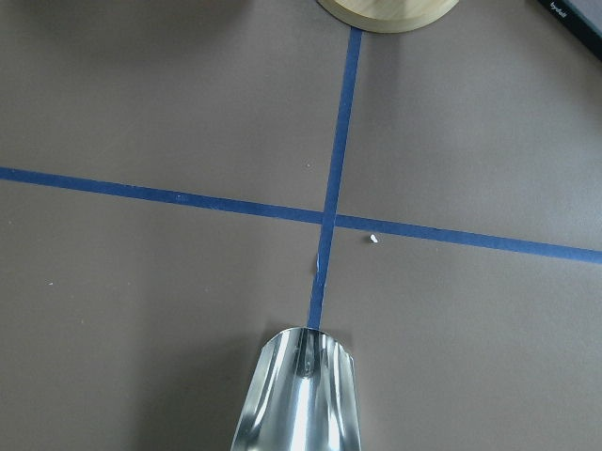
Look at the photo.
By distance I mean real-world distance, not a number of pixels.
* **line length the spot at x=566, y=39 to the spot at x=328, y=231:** 0.252 meters
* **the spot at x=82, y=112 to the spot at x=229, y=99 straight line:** 0.121 meters
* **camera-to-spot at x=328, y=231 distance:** 0.352 meters
